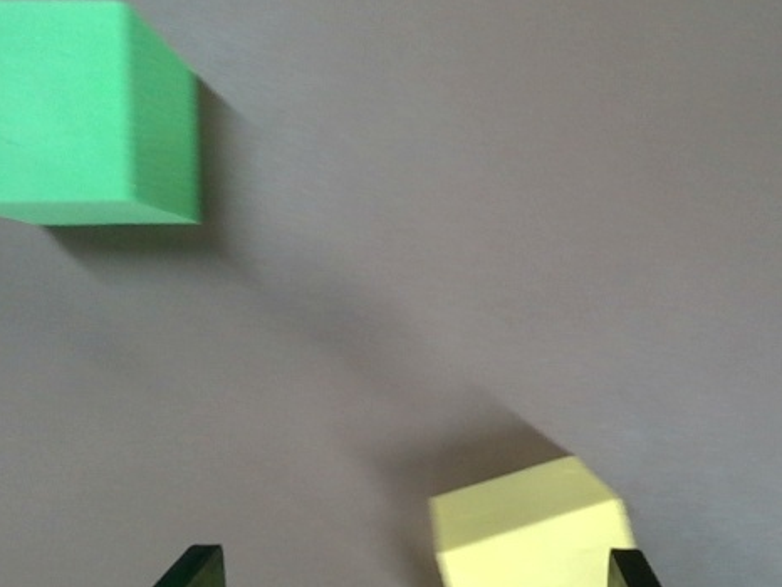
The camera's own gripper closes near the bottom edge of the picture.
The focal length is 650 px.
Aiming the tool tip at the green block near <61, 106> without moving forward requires 11 centimetres to the left and 13 centimetres up.
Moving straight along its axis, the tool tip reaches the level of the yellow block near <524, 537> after 5 centimetres.
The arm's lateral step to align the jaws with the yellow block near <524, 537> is 3 centimetres to the right.
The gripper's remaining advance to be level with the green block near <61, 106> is 4 centimetres.
